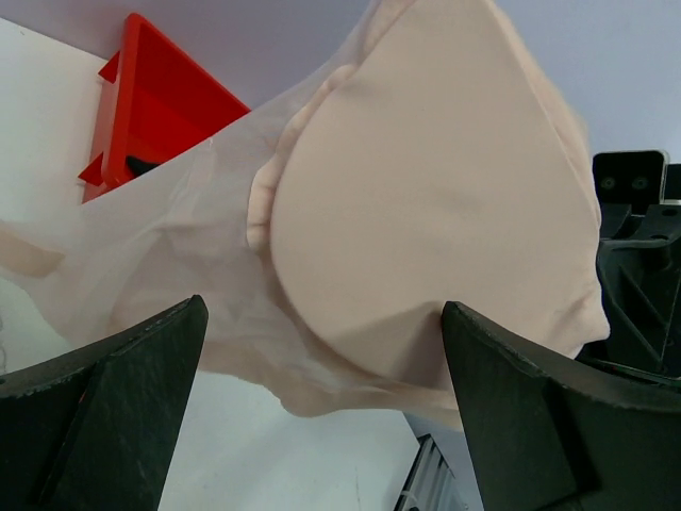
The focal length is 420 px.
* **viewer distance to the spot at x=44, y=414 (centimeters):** 6.9
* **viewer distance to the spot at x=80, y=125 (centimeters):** 43.5
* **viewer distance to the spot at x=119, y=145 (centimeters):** 35.7
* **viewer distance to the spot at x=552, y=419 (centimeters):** 7.3
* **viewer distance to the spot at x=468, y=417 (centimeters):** 12.0
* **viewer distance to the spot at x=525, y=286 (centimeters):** 15.0
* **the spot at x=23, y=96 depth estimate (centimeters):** 39.2
